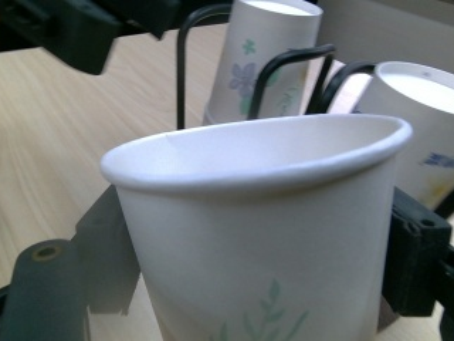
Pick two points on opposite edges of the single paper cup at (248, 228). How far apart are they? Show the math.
Physical size ≈ 5.5 cm
Edge pixels: (128, 228), (388, 228)
Apparent size = 388 - 128 = 260 px
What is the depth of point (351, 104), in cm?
41.8
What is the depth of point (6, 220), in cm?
21.5
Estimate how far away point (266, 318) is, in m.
0.060
